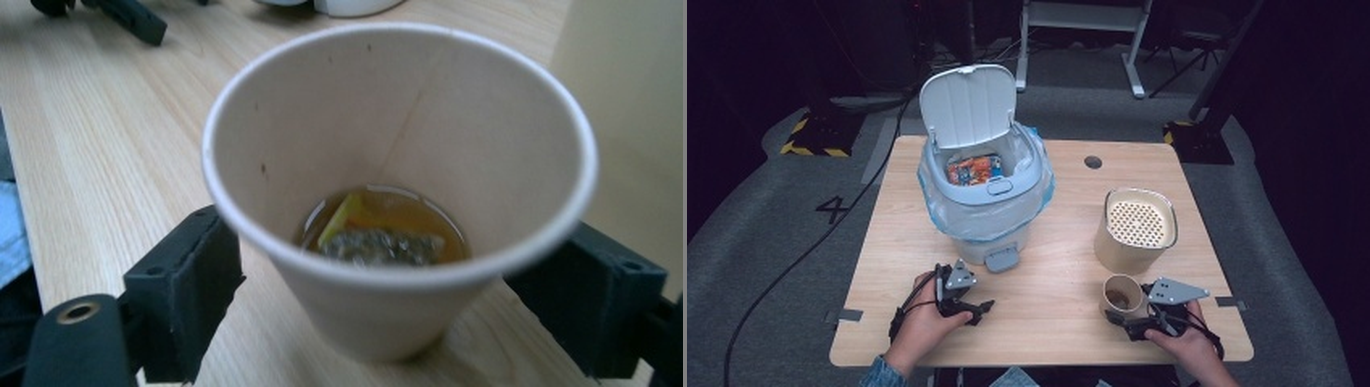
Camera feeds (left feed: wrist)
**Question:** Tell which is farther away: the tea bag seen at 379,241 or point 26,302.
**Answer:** Point 26,302, it's more distant.

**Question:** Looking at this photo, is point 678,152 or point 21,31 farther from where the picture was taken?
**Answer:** The farther one is point 21,31.

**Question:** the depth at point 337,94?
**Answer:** It's 9.2 centimetres away.

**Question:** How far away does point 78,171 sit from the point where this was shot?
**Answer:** The camera is 18.2 centimetres from point 78,171.

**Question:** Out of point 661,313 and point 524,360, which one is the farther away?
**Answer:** Point 524,360 is further away.

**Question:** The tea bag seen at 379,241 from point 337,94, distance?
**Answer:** ~4.5 centimetres

